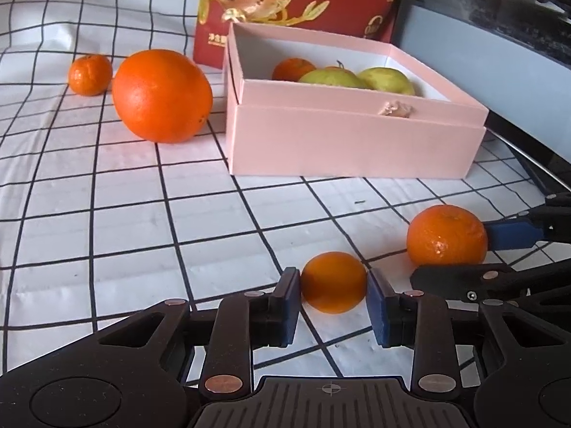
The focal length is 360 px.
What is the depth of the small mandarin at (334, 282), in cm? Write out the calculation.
Physical size ≈ 2.7 cm
Edges: (334, 251), (334, 314)
Size in the image = 314 - 251 = 63 px
Distance from the camera = focal length × physical size / size in the image = 360 × 2.7 / 63 = 15.4 cm
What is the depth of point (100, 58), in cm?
28.7
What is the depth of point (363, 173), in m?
0.272
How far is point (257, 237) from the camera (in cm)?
19.8
